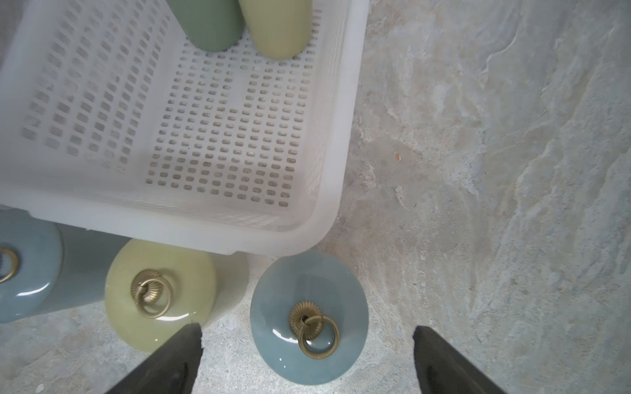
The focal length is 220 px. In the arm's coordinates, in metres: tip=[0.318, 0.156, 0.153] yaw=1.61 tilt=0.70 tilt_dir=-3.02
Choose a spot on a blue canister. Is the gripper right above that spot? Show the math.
Blue canister: pixel (309, 317)
Going straight down, the gripper lands at: (312, 311)
Offset right in the picture ≈ -0.001 m
Offset up in the picture ≈ -0.003 m
Picture right, in the arm's axes = (cos(yaw), sin(yaw)) = (cos(1.61), sin(1.61)) = (-0.039, 0.999)
Picture up, in the arm's axes = (-sin(yaw), cos(yaw)) = (-0.999, -0.039)
Move = offset right * picture right + offset up * picture up = -0.001 * (-0.039, 0.999) + (-0.003) * (-0.999, -0.039) = (0.003, -0.001) m
Target = tip + move = (0.318, 0.156) + (0.003, -0.001) = (0.321, 0.155) m
Length of the move = sqrt(0.003^2 + (-0.001)^2) = 0.003 m
Lined up (within 0.02 m)? 0.003 < 0.02, so yes
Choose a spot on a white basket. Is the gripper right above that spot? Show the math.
White basket: pixel (190, 235)
Going straight down, the gripper lands at: (312, 311)
Offset right in the picture ≈ -0.078 m
Offset up in the picture ≈ 0.043 m
Picture right, in the arm's axes = (cos(yaw), sin(yaw)) = (cos(1.61), sin(1.61)) = (-0.039, 0.999)
Picture up, in the arm's axes = (-sin(yaw), cos(yaw)) = (-0.999, -0.039)
Move = offset right * picture right + offset up * picture up = -0.078 * (-0.039, 0.999) + 0.043 * (-0.999, -0.039) = (-0.040, -0.080) m
Target = tip + move = (0.318, 0.156) + (-0.040, -0.080) = (0.278, 0.076) m
Length of the move = sqrt((-0.040)^2 + (-0.080)^2) = 0.089 m
Lined up (within 0.02 m)? 0.089 >= 0.02, so no
